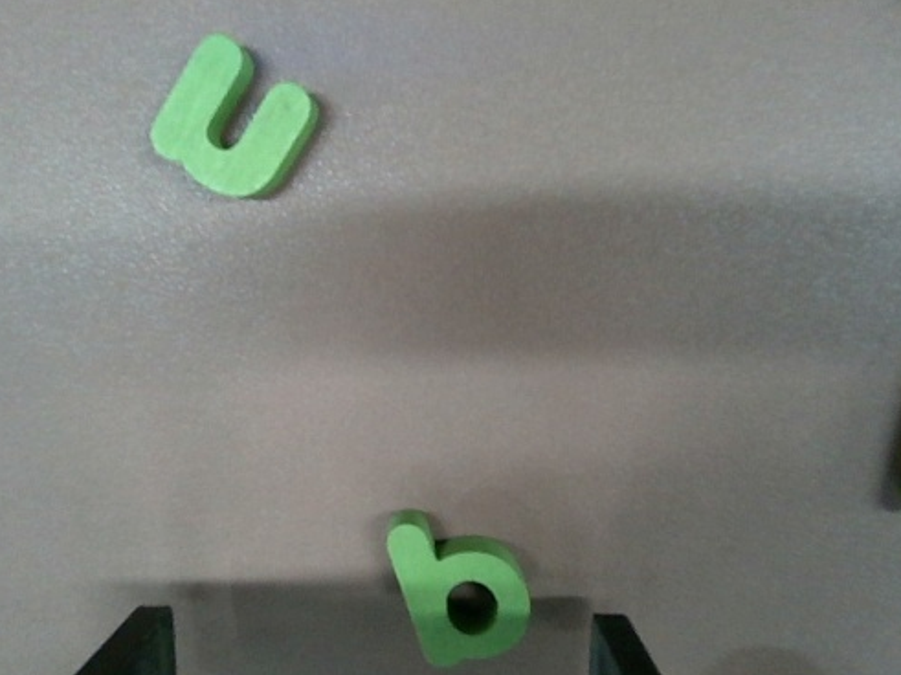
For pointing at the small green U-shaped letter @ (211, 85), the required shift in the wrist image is up.
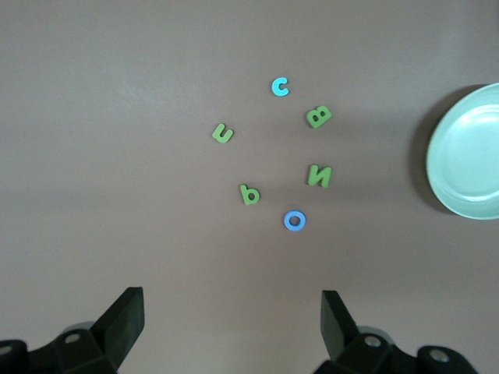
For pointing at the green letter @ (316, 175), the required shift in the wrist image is up.
